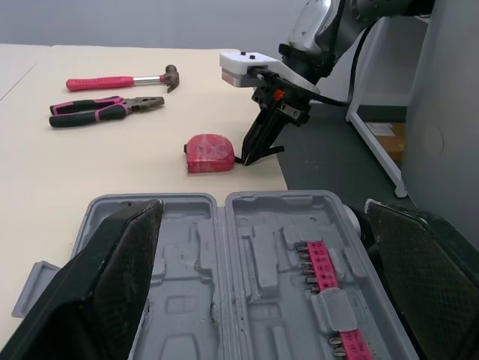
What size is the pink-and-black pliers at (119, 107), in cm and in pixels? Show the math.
Actual size ≈ 15.1 cm
Opposite edges: (50, 117), (163, 101)
Size in pixels = √((163 - 50)² + (117 - 101)²) = 114 px
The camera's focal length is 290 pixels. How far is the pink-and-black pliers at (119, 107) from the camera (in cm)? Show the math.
Depth = focal length × actual size / size in pixels = 290 × 15.1 / 114 = 38.4 cm
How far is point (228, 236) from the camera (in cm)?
26.0
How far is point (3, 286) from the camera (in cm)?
23.0
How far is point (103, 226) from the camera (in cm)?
7.2
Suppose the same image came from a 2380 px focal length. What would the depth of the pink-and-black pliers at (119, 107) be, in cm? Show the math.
Depth = focal length × actual size / size in pixels = 2380 × 15.1 / 114 = 315.2 cm
